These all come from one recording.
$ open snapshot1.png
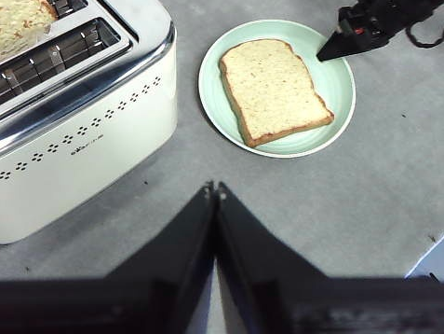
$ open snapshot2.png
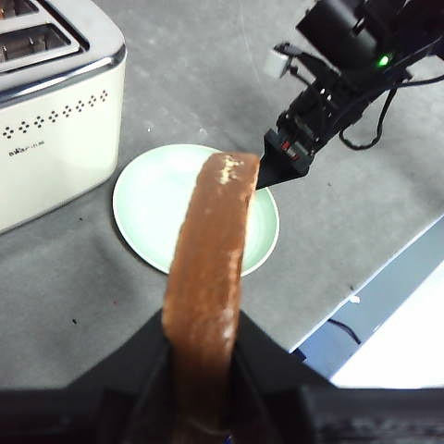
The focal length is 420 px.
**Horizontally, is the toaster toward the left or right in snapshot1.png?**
Left.

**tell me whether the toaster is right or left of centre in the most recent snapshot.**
Left.

